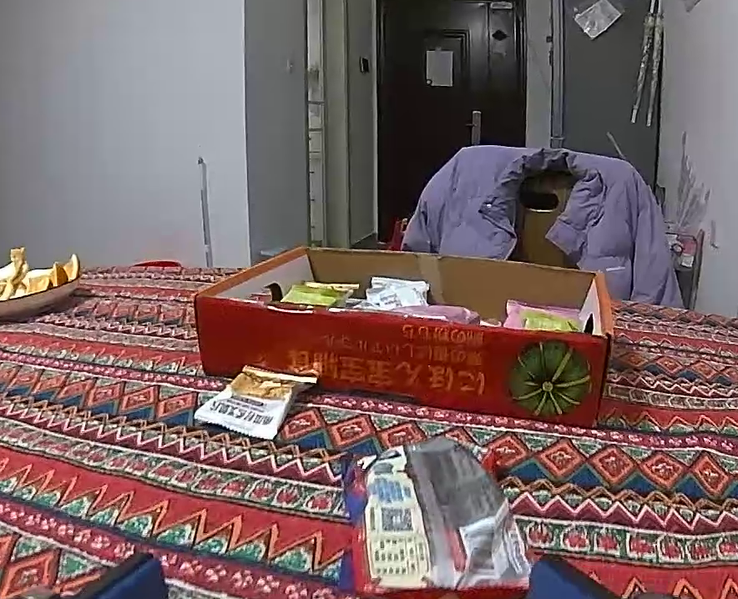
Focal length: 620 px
- I need to know which is nearer the camera, the orange-and-white packet at <255, 402> or point <558, 278>.
- The orange-and-white packet at <255, 402>.
- I need to know which is nearer the camera, the red snack packet at <431, 523> or the red snack box at <406, 369>.
- The red snack packet.
- I need to know which is nearer the camera, point <337, 128> or point <50, 119>.
- Point <50, 119>.
